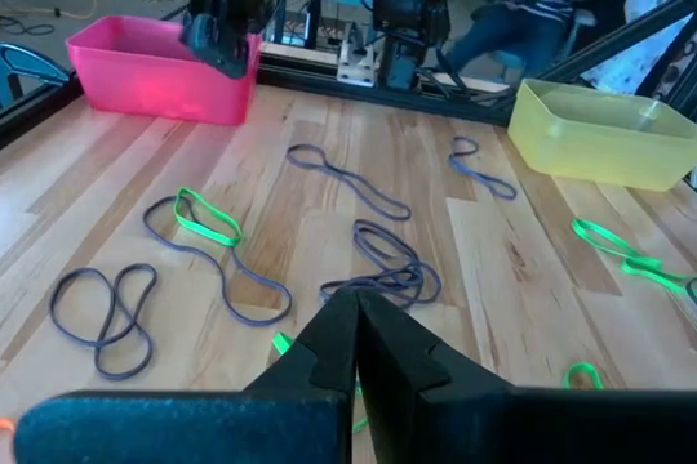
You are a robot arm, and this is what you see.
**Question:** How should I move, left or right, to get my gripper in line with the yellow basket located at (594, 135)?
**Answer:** Right

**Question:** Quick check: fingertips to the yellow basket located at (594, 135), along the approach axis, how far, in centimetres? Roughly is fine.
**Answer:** 35cm

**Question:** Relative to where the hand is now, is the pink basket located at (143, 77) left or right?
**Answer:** Left

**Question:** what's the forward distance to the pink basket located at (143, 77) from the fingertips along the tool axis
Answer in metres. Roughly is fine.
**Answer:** 0.35m

